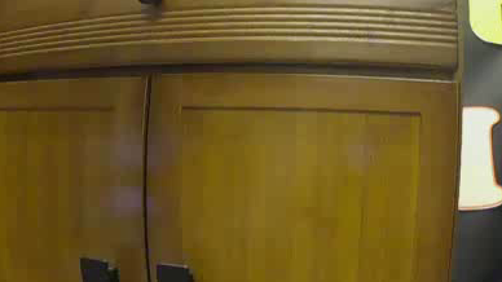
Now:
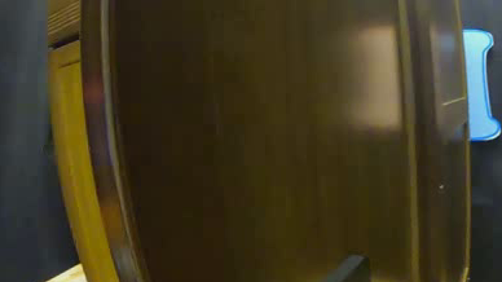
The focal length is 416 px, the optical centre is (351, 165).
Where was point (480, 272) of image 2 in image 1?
out of view
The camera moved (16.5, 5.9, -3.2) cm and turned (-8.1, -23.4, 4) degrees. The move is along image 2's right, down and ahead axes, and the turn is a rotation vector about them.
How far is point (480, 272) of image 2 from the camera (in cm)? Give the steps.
Same point in image 1: out of view, so can't triangulate
Depth by eye: about 99.3 cm
